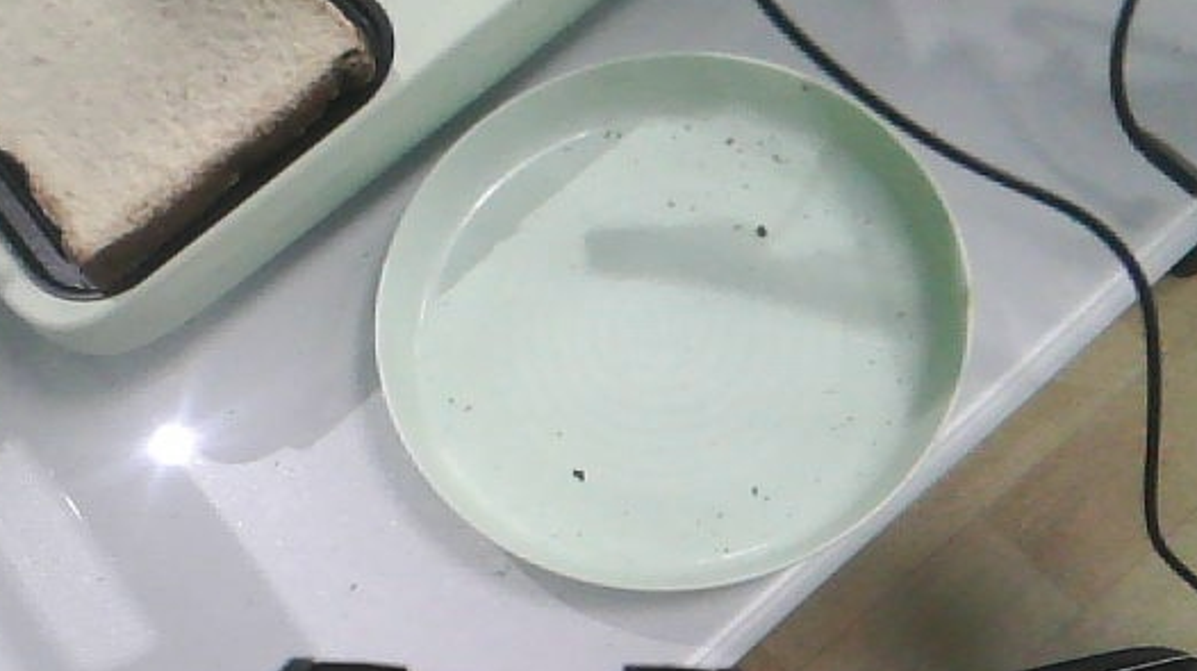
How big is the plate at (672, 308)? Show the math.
Real span ~ 18.4 cm
Edges: (378, 321), (968, 321)
Apparent span = 968 - 378 = 590 px
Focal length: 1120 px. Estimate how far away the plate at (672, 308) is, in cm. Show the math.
Depth = focal length * real span / apparent span = 1120 * 18.4 / 590 = 34.9 cm
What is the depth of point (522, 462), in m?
0.363
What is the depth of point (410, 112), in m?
0.358
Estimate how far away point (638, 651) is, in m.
0.346
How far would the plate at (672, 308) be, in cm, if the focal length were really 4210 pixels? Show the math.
Depth = focal length * real span / apparent span = 4210 * 18.4 / 590 = 131.3 cm
